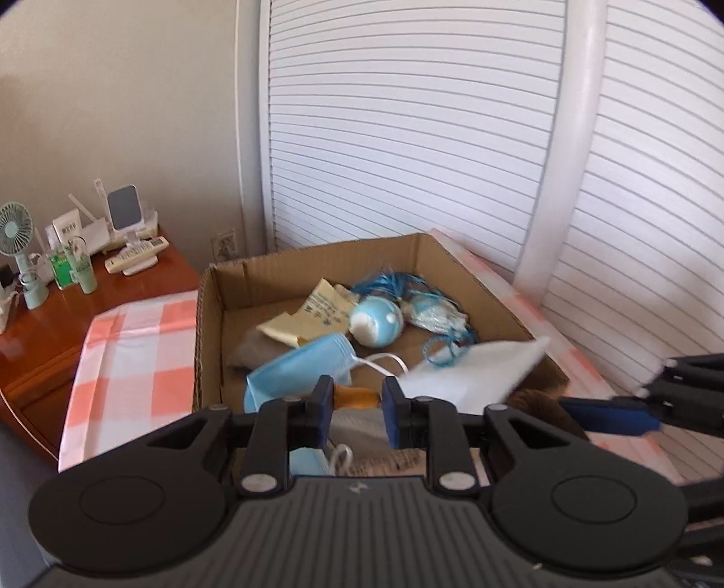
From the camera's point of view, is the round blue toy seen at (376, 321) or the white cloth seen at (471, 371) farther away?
The round blue toy.

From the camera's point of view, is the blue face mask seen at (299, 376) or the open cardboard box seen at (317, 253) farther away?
The open cardboard box.

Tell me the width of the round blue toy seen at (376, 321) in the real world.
4.8 cm.

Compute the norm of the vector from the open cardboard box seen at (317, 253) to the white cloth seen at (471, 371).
20.9 cm.

